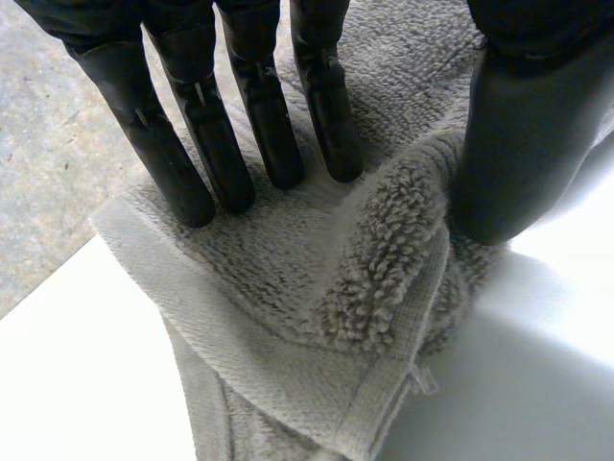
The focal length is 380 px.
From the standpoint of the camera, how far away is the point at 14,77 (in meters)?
0.501

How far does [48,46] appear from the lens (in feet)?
1.679

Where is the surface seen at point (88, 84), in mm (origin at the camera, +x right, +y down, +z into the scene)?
(-319, -217, 544)

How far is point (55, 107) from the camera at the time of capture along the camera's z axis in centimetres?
52.9

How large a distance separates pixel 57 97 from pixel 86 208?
0.162 metres

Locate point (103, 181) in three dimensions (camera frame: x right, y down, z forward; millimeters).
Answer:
(-317, -80, 579)

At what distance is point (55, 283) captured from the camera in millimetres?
529

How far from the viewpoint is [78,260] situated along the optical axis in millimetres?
545

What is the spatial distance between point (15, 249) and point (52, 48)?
287 mm

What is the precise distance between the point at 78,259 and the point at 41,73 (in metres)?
0.263

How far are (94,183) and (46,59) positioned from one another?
17.8 cm

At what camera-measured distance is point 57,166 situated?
21.42 inches

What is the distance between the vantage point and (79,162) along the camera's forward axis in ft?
1.828

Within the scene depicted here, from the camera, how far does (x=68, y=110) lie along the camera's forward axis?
0.538 m
